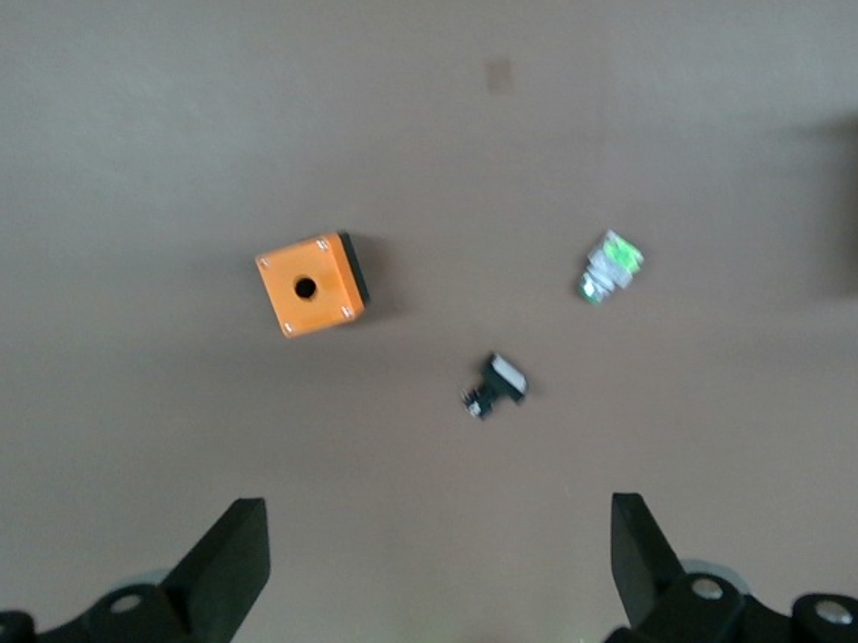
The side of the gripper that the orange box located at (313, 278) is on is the left.
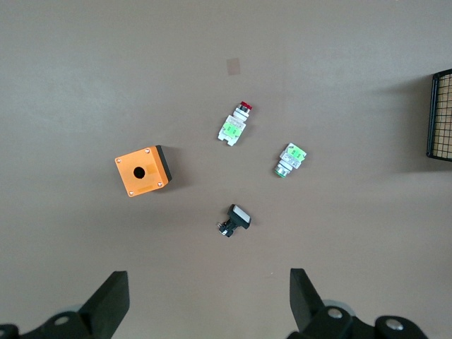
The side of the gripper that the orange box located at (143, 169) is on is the left.
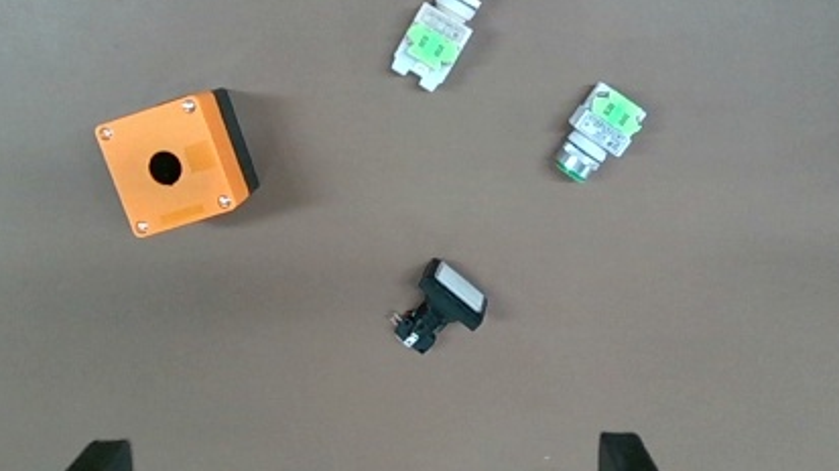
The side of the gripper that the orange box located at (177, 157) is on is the left.
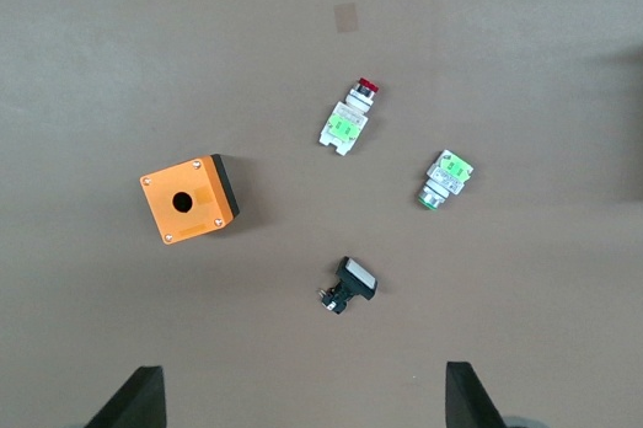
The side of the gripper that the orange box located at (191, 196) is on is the left.
